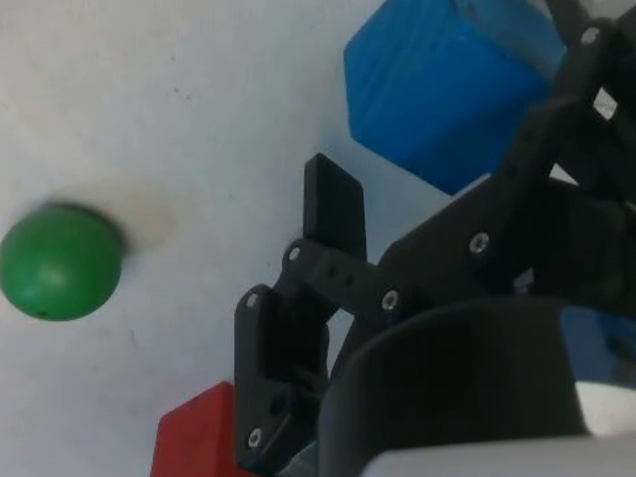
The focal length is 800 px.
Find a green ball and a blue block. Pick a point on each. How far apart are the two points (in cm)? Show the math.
Green ball: at (59, 257), depth ≈ 28.7 cm
Blue block: at (452, 59), depth ≈ 21.4 cm
Difference across the image ≈ 14.3 cm
Depth difference = 28.7 - 21.4 = 7.3 cm
Total distance = √(difference across the image² + depth difference²) = √(14.3² + 7.3²) = 16.1 cm
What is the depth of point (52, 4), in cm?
25.5
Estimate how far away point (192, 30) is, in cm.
26.3
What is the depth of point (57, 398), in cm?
40.4
